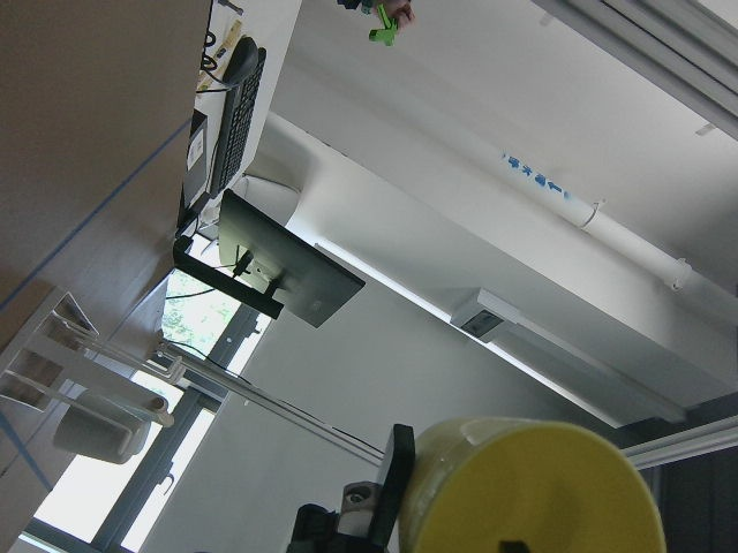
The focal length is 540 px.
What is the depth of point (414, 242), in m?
2.632
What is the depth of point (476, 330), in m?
2.870
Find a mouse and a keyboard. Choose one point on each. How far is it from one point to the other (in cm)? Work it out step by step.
Mouse: pixel (245, 58), depth ≈ 105.7 cm
Keyboard: pixel (242, 97), depth ≈ 120.4 cm
Difference in the image plane ≈ 4.8 cm
Depth difference = 120.4 − 105.7 = 14.7 cm
Total distance = √(difference in the image plane² + depth difference²) = √(4.8² + 14.7²) = 15.5 cm
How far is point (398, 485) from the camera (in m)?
0.278
